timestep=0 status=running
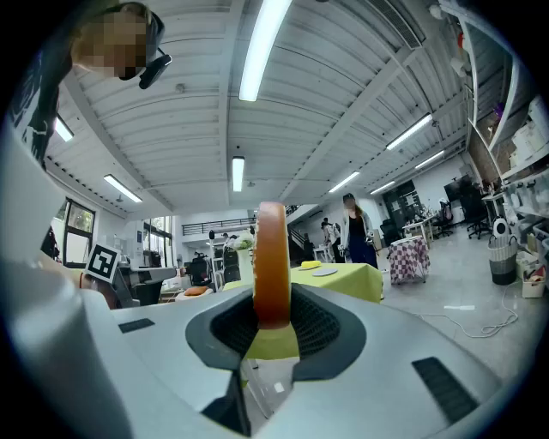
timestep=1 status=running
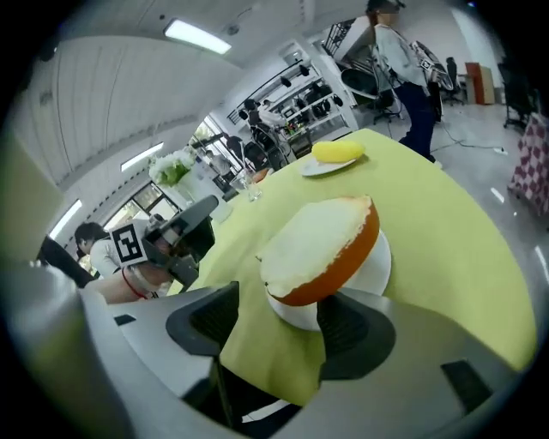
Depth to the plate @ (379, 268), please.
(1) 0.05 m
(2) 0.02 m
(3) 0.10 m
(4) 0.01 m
(3)
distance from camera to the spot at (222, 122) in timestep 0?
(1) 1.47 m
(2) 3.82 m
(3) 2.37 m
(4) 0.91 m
(1)
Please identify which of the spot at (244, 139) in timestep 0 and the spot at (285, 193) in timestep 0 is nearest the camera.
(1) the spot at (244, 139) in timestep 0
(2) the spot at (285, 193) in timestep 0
(1)
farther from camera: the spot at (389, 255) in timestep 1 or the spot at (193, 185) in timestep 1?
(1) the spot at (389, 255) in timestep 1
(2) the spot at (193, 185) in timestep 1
(2)
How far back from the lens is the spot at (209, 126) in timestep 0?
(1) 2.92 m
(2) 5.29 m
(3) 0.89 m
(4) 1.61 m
(4)
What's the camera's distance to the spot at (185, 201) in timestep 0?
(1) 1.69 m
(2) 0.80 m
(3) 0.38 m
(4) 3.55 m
(4)
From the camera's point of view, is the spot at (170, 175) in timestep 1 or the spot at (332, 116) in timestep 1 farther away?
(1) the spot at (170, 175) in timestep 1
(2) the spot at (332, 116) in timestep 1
(2)
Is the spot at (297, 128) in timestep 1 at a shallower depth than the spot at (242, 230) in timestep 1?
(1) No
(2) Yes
(1)
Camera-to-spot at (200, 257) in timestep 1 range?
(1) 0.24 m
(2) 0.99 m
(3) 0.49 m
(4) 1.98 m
(1)
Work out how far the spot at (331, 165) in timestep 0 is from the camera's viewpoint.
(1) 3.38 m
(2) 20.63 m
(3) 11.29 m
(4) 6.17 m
(1)
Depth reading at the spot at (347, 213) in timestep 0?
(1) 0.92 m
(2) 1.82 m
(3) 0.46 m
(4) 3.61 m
(2)
